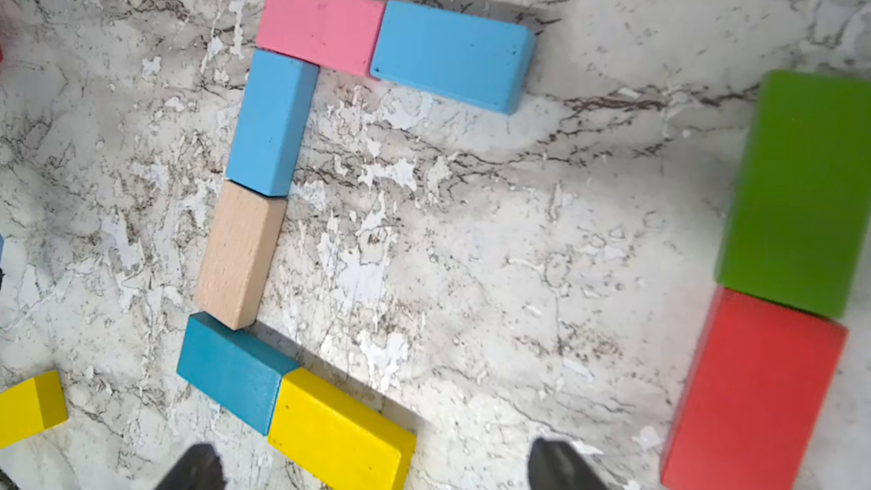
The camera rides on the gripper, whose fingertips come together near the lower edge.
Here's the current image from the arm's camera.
1. If the end effector should aim straight at the green block at (807, 188), what in-plane move is needed? Give it in inches.
right by 4.8 inches, up by 0.8 inches
2. Along the direction of approach, how far does the green block at (807, 188) lie ahead of the tips? Give it in inches.
approximately 2.7 inches
3. how far till the fingertips are even with the red block at (752, 409)
Give it in inches.
approximately 1.8 inches
4. Checking alignment with the red block at (752, 409): does the arm go left or right?
right
